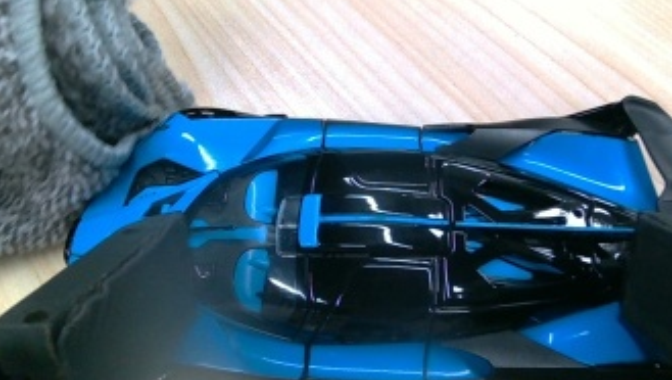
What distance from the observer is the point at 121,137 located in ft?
0.355

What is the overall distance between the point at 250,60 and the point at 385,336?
0.110m

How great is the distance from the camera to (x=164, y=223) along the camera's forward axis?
0.268 feet

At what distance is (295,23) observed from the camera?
0.163 meters

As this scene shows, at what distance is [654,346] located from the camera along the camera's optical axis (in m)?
0.074

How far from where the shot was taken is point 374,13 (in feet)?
0.535

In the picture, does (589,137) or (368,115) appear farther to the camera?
(368,115)

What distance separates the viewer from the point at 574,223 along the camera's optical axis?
0.081 m

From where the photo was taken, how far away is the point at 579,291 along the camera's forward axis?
0.078 metres

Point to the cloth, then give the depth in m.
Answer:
(25, 141), 0.101 m

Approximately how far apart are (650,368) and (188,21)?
0.170 meters

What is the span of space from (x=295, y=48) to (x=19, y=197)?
0.093 meters

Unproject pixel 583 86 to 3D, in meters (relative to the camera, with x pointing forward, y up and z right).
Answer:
(0.145, 0.035, 0.083)

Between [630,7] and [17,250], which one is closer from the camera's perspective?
[17,250]

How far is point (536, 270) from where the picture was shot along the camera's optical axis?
0.278 ft

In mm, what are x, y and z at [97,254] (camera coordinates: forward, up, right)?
(72, -10, -37)

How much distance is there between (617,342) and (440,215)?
3.9 centimetres

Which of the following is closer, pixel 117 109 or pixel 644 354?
pixel 644 354
